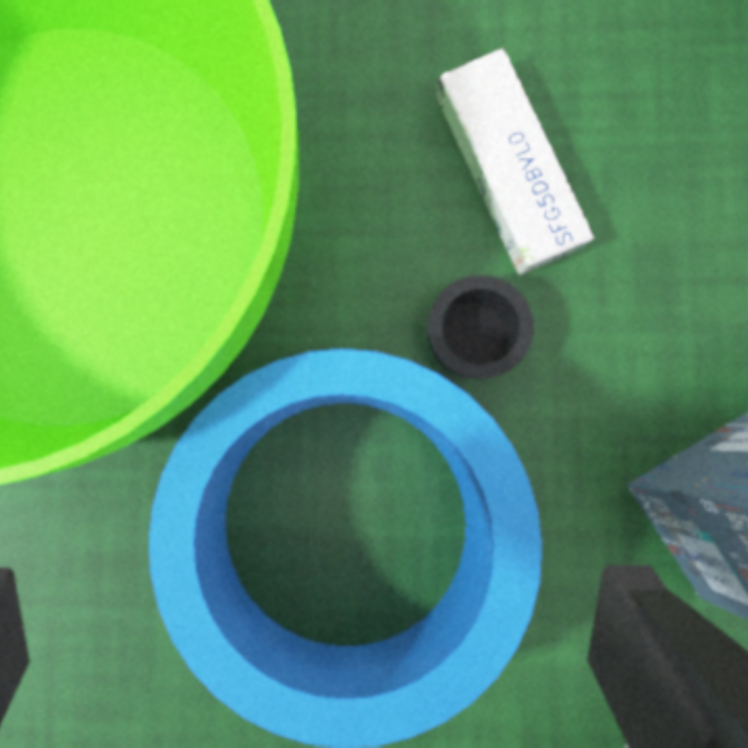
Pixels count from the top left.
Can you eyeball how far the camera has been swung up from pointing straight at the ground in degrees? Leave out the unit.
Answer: 5
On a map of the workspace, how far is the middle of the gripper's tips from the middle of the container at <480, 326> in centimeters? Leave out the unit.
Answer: 7.4
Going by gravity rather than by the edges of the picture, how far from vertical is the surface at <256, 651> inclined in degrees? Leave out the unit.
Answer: 0
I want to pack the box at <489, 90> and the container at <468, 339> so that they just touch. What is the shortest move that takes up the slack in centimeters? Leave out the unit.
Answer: 0.9
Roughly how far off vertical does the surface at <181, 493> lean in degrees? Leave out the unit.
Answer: 90
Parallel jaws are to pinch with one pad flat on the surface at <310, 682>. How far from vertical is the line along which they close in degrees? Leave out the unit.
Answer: 90
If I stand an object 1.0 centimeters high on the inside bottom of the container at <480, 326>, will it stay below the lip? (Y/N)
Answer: Y
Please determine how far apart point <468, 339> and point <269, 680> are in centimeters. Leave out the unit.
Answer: 11.7
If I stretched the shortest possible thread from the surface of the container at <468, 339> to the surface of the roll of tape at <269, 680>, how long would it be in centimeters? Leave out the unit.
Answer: 0.7
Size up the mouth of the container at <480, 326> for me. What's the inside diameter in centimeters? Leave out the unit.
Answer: 2.3
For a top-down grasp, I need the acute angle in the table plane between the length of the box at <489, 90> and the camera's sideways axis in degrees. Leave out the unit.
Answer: 67
